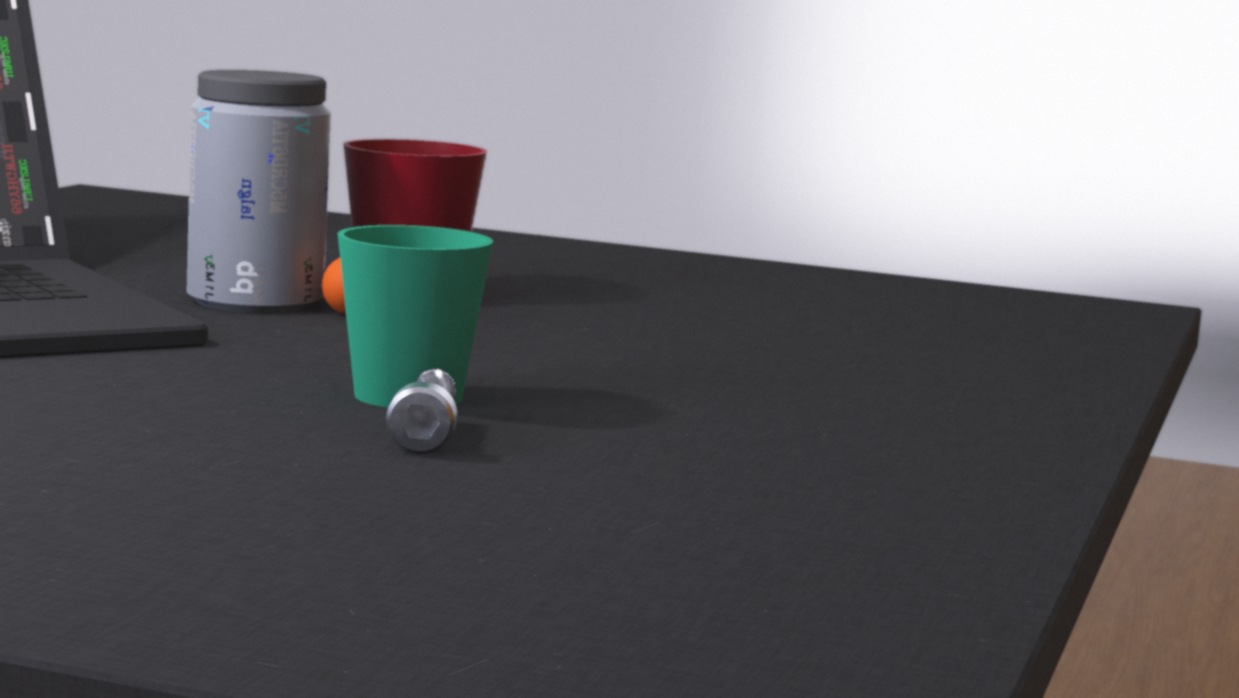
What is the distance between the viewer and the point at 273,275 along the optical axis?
51.33 inches

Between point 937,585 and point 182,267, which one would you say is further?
point 182,267

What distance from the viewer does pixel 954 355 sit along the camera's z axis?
1319 mm

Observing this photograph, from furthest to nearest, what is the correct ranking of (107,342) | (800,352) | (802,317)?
1. (802,317)
2. (800,352)
3. (107,342)

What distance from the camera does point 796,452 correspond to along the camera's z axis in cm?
105.3

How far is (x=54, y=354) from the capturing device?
1.16 meters

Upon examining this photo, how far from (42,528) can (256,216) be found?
0.46m

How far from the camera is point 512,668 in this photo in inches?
28.77

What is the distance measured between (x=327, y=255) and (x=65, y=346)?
390mm

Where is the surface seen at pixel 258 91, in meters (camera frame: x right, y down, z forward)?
(-0.208, -0.148, 1.283)

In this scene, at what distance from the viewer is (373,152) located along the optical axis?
1342 millimetres

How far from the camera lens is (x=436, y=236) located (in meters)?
1.14

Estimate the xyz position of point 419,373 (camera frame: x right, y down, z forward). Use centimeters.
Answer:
(-9.8, 1.2, 108.6)

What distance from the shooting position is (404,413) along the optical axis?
1006 millimetres

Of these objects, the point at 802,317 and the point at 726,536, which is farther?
the point at 802,317

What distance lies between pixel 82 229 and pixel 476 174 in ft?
1.20

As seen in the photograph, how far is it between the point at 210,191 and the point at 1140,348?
0.57 meters

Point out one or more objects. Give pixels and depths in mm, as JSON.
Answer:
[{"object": "jar", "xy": [258, 191], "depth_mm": 1291}, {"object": "bolt", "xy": [423, 414], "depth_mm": 1006}]
